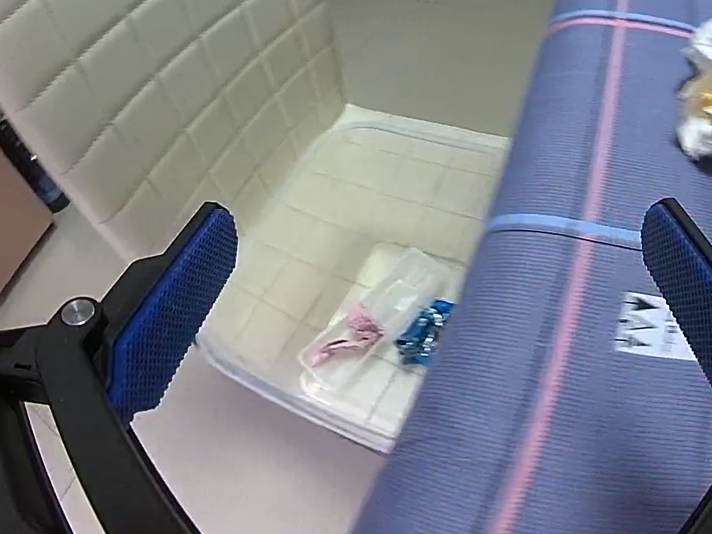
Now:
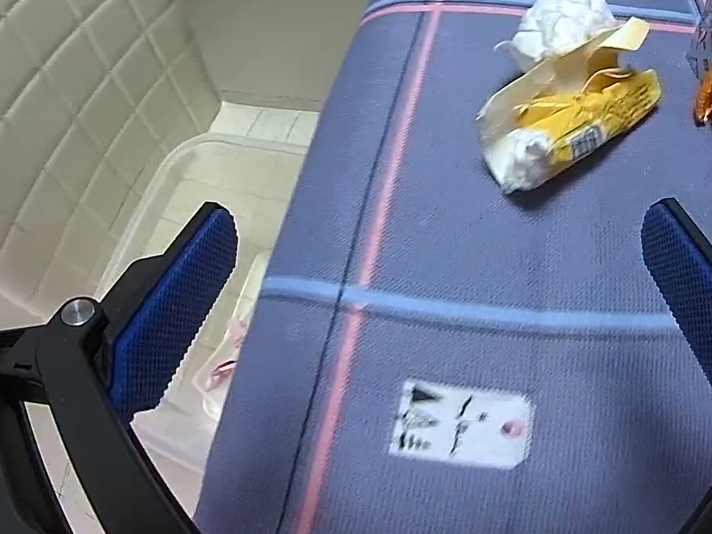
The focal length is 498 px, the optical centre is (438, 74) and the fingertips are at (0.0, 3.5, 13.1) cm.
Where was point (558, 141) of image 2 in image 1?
out of view
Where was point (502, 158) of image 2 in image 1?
[690, 132]
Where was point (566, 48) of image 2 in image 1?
out of view
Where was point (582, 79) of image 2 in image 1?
out of view
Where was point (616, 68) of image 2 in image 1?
out of view
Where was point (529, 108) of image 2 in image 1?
[710, 96]
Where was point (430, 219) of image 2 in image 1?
[637, 175]
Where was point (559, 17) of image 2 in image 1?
out of view
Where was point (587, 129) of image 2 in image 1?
out of view
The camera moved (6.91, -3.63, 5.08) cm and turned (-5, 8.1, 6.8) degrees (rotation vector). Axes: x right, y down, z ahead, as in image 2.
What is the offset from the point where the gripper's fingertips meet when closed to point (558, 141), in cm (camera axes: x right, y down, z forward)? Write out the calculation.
Match in image 1: out of view, so can't triangulate
Estimated depth ≈ 17.7 cm
Right of the camera ≈ 4.4 cm
Down from the camera ≈ 2.5 cm
From the fingertips = (right, down, depth) - fingertips = (4.4, 2.5, 17.7) - (0.0, 3.5, 13.1) = (4.4, -1.0, 4.6) cm
Between the fingers? no
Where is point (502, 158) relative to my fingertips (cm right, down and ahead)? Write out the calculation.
Match in image 1: (690, 132)
Lens distortion: too large to triangulate
Estimated depth ≈ 18.7 cm
Right of the camera = (x - centre x) × depth / focal length = (502 - 438) × 18.7 / 498 = 2.4 cm
Down from the camera = (y - centre y) × depth / focal length = (158 - 74) × 18.7 / 498 = 3.2 cm
From the fingertips = (right, down, depth) - fingertips = (2.4, 3.2, 18.7) - (0.0, 3.5, 13.1) = (2.4, -0.3, 5.6) cm
Between the fingers? no
